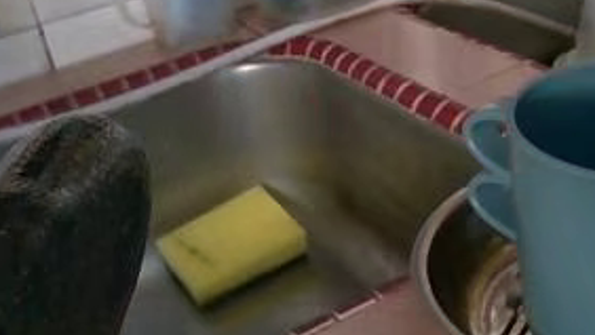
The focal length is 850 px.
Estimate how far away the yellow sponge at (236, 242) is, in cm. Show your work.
Real size ~ 9.4 cm
Endpoints: (175, 276), (288, 215)
Apparent size = sqrt((288 - 175)**2 + (276 - 215)**2) = 128 px
Depth = focal length * real size / apparent size = 850 * 9.4 / 128 = 62.4 cm
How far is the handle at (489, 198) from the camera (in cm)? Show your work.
Real size ~ 2.1 cm
Endpoints: (486, 173), (494, 230)
Apparent size = sqrt((494 - 486)**2 + (230 - 173)**2) = 58 px
Depth = focal length * real size / apparent size = 850 * 2.1 / 58 = 30.8 cm
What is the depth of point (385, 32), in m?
0.616
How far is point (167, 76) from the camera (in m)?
0.609
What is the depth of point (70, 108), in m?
0.579
